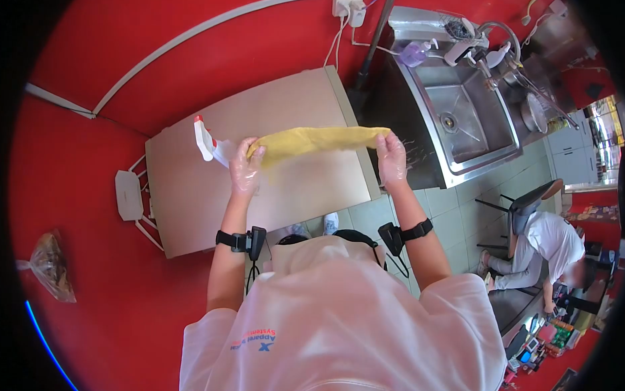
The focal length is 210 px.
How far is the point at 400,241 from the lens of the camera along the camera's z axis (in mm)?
378

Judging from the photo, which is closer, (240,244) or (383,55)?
(240,244)

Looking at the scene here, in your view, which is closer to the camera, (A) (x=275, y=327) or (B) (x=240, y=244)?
(A) (x=275, y=327)

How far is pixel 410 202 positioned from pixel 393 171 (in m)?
0.07

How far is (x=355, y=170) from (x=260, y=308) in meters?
0.48

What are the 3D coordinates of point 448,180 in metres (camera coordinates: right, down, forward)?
(0.463, -0.049, 0.586)

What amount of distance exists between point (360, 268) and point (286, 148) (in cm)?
27.2

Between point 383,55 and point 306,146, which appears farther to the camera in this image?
point 383,55

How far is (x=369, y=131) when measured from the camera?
1.149ft

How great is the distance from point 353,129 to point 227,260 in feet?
1.08

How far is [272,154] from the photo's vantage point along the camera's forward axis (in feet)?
1.41

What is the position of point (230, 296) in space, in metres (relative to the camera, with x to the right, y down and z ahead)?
(-0.147, 0.178, 0.312)

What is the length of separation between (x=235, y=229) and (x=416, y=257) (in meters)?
0.35

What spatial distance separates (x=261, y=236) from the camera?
408mm

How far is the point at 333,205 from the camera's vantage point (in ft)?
2.09

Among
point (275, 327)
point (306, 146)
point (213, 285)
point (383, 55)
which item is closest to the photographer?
point (275, 327)

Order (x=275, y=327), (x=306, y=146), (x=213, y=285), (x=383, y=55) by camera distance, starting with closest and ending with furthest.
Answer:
1. (x=275, y=327)
2. (x=213, y=285)
3. (x=306, y=146)
4. (x=383, y=55)

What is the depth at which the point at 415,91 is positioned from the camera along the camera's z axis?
23.21 inches

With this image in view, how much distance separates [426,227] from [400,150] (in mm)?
156

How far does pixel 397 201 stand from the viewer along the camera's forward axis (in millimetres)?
377

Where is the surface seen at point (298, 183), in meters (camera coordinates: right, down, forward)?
(-0.044, -0.037, 0.663)

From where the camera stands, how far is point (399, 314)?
20.3cm

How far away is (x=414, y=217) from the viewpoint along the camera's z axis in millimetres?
359
